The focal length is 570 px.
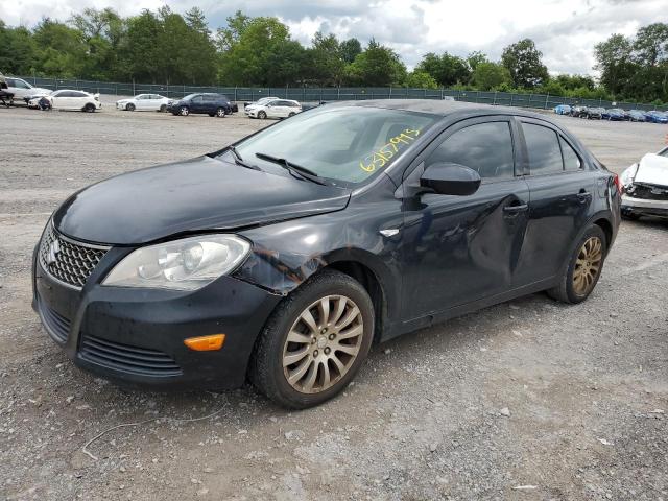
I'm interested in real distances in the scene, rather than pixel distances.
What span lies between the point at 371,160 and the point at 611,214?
266 cm

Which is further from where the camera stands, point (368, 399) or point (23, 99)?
point (23, 99)

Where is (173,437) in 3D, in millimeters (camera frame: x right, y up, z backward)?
(-770, -901, -2758)

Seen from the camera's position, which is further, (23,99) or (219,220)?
(23,99)

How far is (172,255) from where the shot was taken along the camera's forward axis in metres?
2.61

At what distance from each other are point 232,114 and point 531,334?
38.0 meters

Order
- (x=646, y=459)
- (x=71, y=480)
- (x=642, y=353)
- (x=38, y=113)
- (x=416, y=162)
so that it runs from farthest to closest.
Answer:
(x=38, y=113) > (x=642, y=353) > (x=416, y=162) > (x=646, y=459) > (x=71, y=480)

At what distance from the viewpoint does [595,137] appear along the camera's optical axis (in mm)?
32312

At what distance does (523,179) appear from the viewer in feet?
13.3

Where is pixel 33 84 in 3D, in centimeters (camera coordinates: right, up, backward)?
(-2832, 1571, -5412)

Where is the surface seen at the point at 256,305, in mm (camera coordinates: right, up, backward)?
(-359, -253, -2646)

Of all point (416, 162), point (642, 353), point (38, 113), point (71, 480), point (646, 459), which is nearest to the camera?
point (71, 480)

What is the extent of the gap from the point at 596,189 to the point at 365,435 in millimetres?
3076

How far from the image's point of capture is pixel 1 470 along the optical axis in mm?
2449

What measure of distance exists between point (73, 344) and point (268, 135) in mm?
2152

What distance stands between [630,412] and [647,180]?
6427 mm

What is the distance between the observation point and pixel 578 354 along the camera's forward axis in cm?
403

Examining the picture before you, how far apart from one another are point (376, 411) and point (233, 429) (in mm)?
773

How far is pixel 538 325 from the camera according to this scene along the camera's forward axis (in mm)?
4484

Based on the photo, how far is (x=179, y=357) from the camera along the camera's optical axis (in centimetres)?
257

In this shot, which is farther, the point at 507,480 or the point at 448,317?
the point at 448,317

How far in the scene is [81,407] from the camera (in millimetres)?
2920

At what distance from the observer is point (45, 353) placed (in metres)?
3.43
